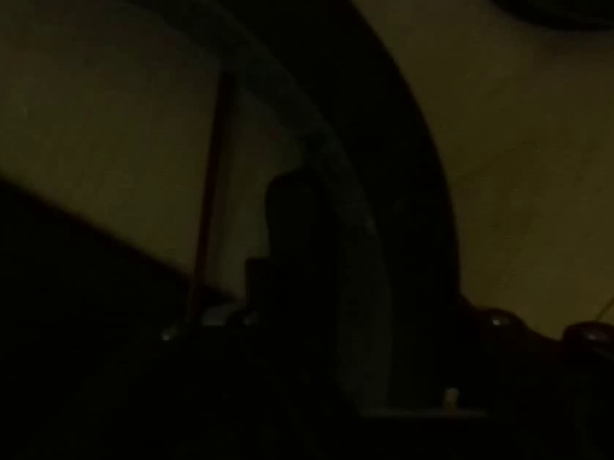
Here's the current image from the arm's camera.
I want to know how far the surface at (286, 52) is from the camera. around 127 millimeters
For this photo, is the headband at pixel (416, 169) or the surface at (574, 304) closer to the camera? the headband at pixel (416, 169)
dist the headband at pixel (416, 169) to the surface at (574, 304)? around 105 millimeters
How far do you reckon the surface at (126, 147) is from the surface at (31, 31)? around 37 millimeters
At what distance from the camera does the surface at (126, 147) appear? around 146 millimeters
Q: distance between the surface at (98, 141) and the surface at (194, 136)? around 27 millimeters
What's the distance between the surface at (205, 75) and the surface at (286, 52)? around 29 millimeters
